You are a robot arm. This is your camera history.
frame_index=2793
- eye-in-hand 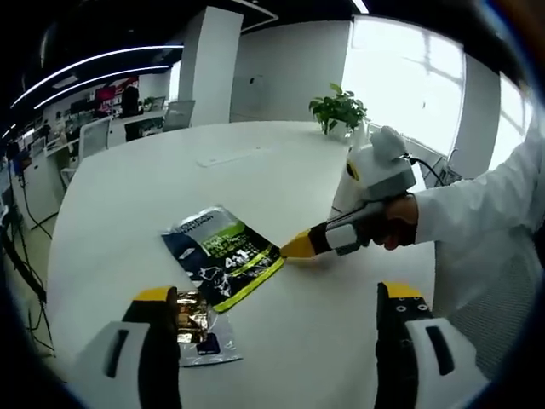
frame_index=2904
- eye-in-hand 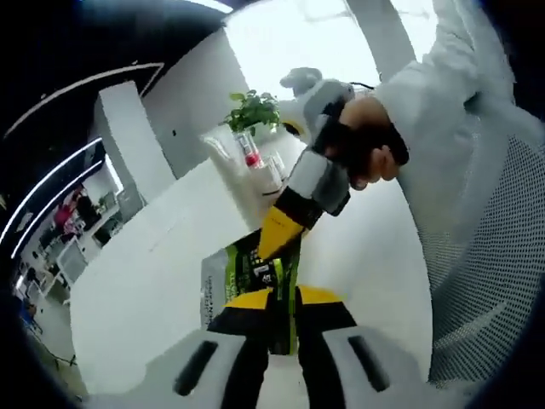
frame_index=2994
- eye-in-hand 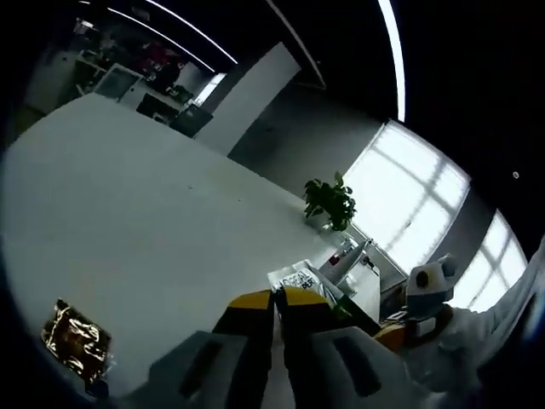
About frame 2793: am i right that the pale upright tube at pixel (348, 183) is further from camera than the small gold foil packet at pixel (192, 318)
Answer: yes
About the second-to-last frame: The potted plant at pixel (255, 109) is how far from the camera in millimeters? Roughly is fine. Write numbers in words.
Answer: nine hundred four millimetres
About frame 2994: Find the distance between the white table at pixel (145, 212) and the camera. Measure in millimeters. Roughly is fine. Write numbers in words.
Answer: two hundred thirty-six millimetres
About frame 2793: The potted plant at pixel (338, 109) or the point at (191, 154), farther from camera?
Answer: the potted plant at pixel (338, 109)
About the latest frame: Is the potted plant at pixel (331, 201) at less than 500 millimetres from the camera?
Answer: no
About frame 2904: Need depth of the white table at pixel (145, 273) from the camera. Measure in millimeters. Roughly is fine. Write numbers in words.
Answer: three hundred nine millimetres
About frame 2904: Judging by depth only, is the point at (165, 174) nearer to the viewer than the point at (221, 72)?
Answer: no
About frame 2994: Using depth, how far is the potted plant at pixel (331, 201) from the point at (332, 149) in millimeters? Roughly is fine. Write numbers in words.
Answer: one thousand nine hundred eleven millimetres
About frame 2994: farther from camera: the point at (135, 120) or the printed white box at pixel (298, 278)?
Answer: the point at (135, 120)
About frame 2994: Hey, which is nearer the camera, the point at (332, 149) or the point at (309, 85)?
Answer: the point at (332, 149)
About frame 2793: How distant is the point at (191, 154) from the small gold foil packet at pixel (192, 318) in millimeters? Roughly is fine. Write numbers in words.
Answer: four hundred ninety-four millimetres
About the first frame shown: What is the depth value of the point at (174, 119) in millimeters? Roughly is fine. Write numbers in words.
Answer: one thousand six hundred eighty-one millimetres
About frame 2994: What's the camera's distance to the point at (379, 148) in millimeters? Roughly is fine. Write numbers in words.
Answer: two thousand three hundred thirty-one millimetres
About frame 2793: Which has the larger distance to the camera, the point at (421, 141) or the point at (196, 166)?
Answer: the point at (421, 141)
